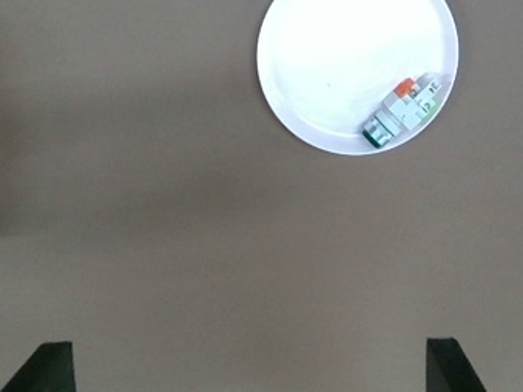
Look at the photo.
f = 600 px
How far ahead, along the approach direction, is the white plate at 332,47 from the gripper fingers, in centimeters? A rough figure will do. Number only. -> 41
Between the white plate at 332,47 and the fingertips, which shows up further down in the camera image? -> the fingertips
